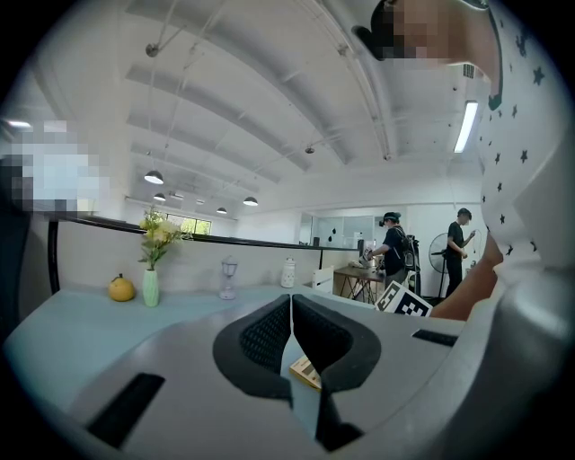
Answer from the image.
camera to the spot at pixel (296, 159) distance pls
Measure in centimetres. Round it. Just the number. 414
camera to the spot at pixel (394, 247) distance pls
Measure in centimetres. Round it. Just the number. 125
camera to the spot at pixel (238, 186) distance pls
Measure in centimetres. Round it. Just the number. 548
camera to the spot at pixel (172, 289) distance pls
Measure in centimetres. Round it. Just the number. 46
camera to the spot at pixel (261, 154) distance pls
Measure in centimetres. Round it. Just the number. 397
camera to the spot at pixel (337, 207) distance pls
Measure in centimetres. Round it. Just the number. 391
